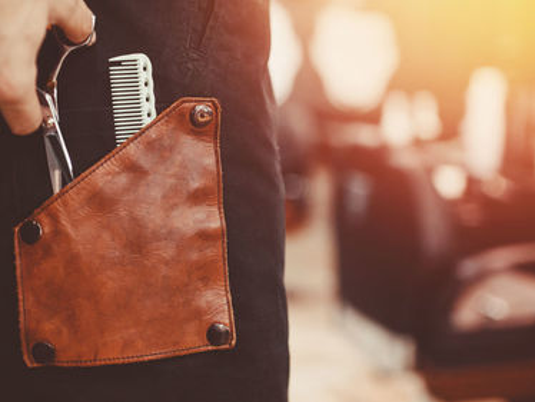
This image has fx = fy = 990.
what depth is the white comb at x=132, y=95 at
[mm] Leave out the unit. 720
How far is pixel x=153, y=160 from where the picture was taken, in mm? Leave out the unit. 727
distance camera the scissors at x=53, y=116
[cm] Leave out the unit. 70.2
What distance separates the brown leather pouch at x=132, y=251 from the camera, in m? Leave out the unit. 0.730
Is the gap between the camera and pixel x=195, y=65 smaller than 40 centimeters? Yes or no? No
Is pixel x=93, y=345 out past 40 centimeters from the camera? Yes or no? Yes
